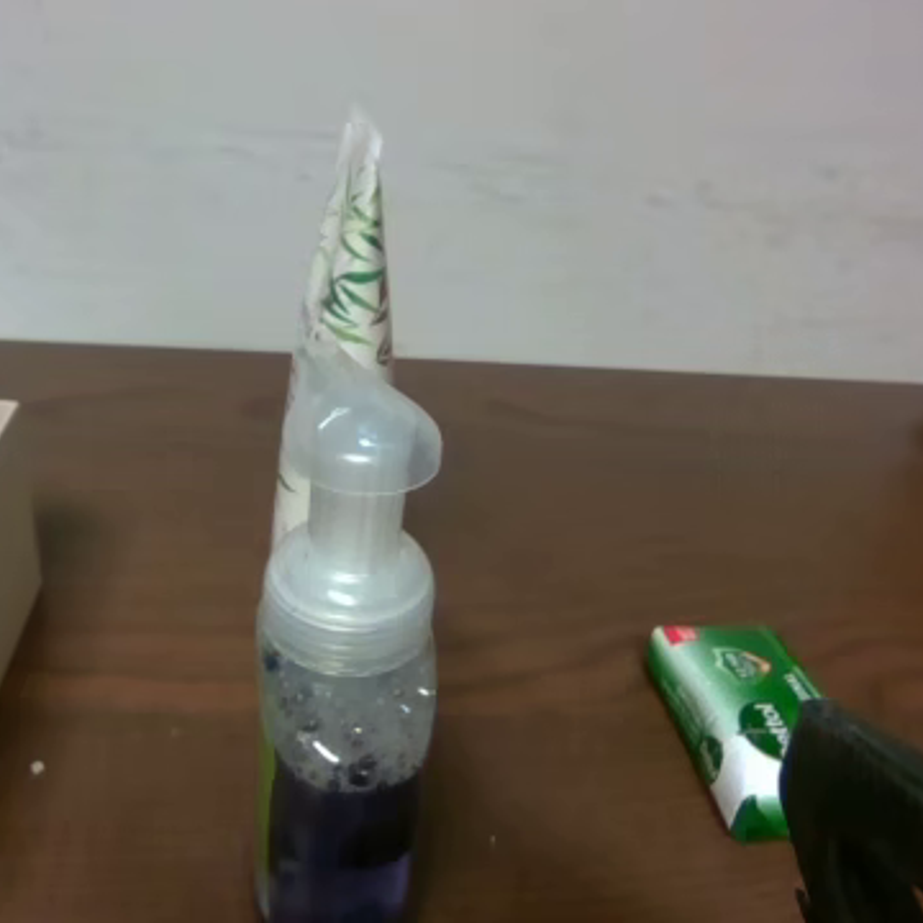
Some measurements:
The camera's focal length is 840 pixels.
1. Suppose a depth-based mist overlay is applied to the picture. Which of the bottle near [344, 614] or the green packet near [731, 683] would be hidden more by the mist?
the green packet
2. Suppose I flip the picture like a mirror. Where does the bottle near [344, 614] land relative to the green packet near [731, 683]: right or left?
right
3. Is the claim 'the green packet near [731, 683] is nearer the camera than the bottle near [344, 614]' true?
no
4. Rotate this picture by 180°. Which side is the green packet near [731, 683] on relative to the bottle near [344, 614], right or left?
left
